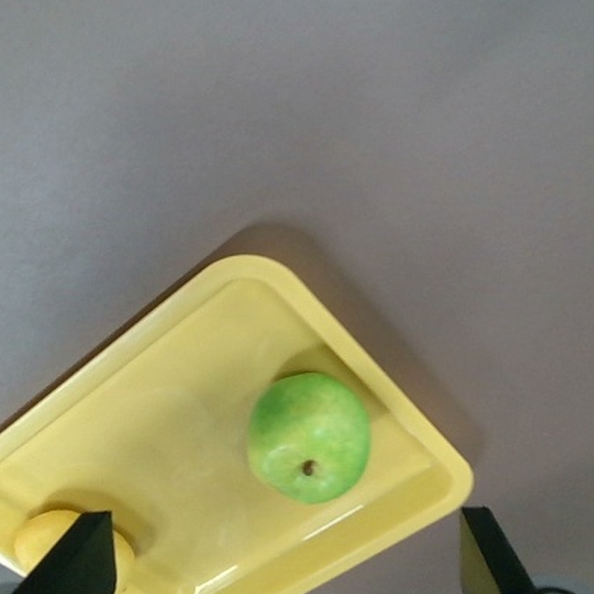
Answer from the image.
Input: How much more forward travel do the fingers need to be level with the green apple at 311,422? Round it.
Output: roughly 19 cm
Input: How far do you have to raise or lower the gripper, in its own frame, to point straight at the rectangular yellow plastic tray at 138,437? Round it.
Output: 7 cm down
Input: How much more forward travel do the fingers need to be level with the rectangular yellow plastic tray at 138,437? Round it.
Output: roughly 26 cm
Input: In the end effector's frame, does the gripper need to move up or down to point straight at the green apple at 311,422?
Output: down
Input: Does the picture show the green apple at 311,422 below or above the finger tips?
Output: above
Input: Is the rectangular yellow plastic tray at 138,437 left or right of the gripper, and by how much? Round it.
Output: 13 cm left
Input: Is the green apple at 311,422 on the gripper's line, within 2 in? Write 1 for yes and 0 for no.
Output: 1
